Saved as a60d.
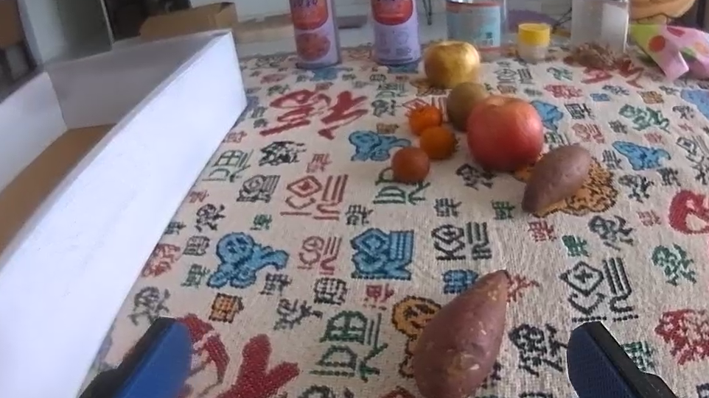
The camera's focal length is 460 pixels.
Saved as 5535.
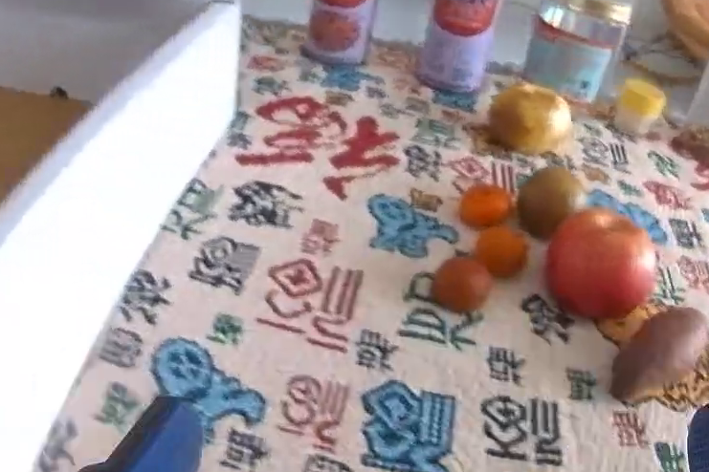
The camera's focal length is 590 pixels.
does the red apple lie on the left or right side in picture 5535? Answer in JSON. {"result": "right"}
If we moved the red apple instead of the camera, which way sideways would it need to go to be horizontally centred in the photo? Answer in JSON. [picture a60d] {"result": "left"}
